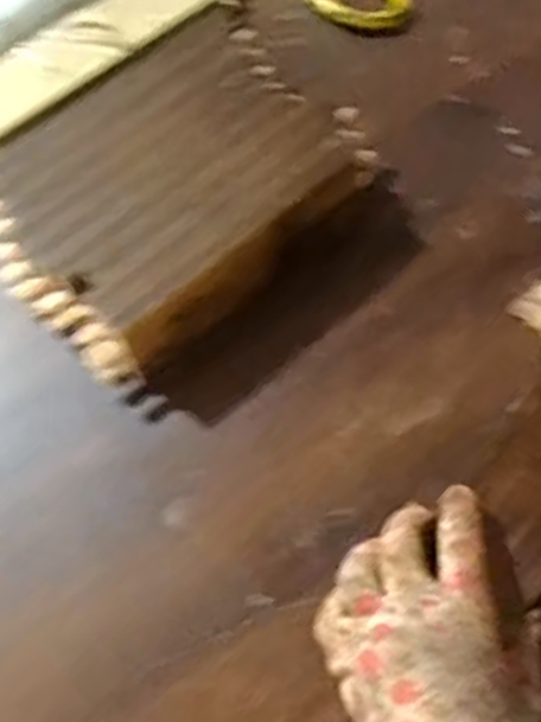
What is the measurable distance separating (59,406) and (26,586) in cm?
10.2

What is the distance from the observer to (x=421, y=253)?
0.533 m

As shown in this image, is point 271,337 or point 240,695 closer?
point 240,695

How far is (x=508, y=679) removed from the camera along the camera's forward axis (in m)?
0.376

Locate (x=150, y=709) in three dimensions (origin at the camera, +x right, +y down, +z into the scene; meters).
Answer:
(-0.060, 0.174, 0.435)

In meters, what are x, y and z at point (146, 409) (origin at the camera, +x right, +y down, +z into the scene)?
(-0.072, 0.028, 0.501)

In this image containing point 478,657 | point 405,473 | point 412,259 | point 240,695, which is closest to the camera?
point 478,657

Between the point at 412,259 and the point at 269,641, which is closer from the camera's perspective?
the point at 269,641

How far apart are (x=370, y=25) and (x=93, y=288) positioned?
0.946ft

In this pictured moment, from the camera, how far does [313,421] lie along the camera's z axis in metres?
0.494

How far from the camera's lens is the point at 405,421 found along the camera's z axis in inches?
19.20

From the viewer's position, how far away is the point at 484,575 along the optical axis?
39.9 centimetres

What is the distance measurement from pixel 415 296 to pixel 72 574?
0.254 meters

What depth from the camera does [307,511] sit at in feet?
1.556

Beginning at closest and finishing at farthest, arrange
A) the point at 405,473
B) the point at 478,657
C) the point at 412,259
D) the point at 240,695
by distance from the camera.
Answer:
the point at 478,657
the point at 240,695
the point at 405,473
the point at 412,259

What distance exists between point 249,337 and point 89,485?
0.444ft

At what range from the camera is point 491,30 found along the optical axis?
59.9 centimetres

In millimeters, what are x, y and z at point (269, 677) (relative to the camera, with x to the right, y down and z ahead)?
(0, 157, 431)

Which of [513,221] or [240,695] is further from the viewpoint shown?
[513,221]

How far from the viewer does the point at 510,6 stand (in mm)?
603

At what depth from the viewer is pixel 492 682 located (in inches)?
14.59

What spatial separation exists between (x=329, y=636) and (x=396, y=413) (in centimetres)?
13.4

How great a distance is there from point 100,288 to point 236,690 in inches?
8.69
